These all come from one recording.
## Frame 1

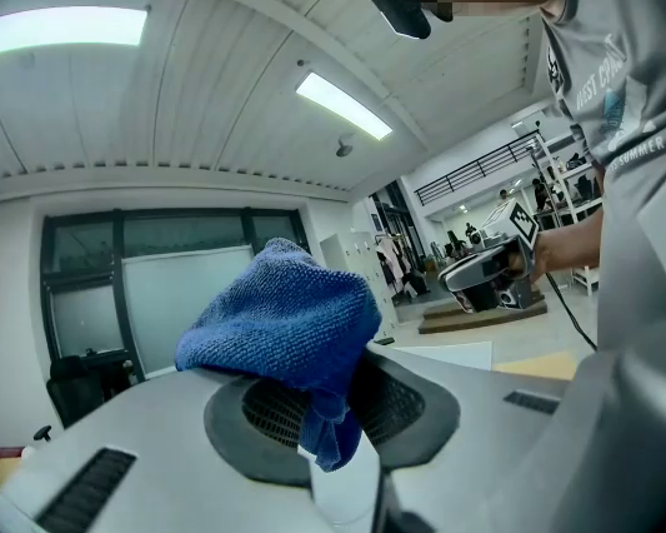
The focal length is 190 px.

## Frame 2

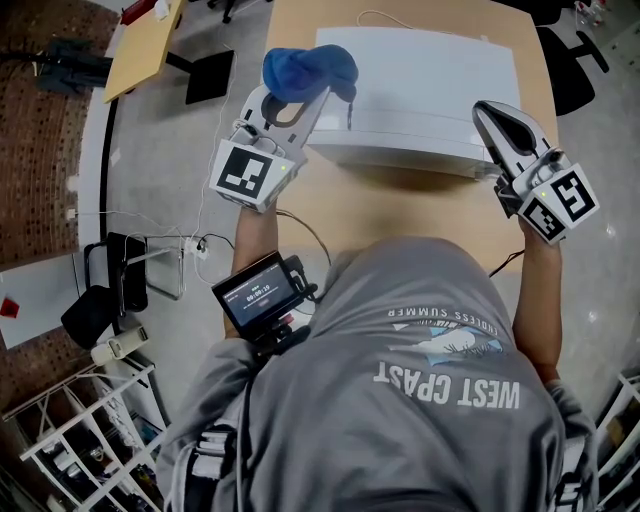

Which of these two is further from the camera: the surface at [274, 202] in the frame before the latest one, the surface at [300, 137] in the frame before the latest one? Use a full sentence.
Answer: Measured from the camera, the farther of the surface at [274, 202] in the frame before the latest one and the surface at [300, 137] in the frame before the latest one is the surface at [274, 202] in the frame before the latest one.
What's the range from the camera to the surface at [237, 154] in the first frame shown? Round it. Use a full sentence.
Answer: The image puts the surface at [237, 154] in the first frame shown at a depth of 1.9 m.
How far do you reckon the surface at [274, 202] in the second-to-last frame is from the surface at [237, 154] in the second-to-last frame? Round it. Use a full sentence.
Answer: The surface at [237, 154] in the second-to-last frame lies at a distance from the surface at [274, 202] in the second-to-last frame of about 1.0 m.
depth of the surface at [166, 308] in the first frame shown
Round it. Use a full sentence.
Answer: The depth of the surface at [166, 308] in the first frame shown is 1.7 m.
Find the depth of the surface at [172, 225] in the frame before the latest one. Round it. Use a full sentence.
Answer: The range from the camera to the surface at [172, 225] in the frame before the latest one is 2.0 m.
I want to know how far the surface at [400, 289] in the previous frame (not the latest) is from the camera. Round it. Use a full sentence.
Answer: Along the camera's viewing axis, the surface at [400, 289] in the previous frame (not the latest) is 4.2 m out.
